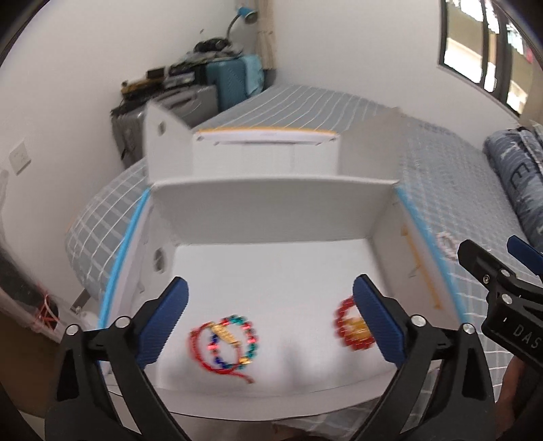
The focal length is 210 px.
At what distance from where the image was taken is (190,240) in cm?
30.7

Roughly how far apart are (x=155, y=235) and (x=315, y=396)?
0.904ft

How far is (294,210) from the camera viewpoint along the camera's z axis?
276mm

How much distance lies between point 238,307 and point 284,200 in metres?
0.15

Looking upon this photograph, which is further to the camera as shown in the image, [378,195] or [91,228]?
[91,228]

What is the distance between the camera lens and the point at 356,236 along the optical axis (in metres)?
0.33

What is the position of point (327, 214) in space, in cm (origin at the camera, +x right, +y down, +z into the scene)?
(8.0, -1.1, 28.6)

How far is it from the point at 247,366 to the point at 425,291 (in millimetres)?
226

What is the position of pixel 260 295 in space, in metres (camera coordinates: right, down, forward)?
(-0.012, 0.096, 0.264)

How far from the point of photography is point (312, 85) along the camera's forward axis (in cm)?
105.2

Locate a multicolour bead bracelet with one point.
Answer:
(222,343)

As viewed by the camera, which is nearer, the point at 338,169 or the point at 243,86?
the point at 338,169

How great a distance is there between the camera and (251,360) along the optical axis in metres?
0.20

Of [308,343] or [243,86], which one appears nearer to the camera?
[308,343]

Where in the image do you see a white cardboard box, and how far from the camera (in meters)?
(271, 210), 0.275 meters

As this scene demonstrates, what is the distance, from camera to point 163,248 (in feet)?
0.86

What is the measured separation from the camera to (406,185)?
0.48m

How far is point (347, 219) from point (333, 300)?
0.12 metres

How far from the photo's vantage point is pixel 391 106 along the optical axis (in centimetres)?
91.7
